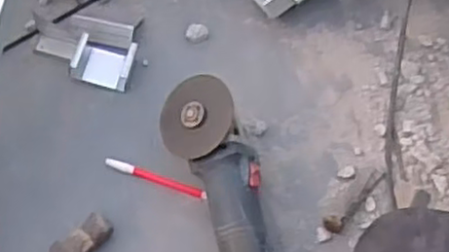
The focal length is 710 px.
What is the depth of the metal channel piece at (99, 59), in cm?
92.6
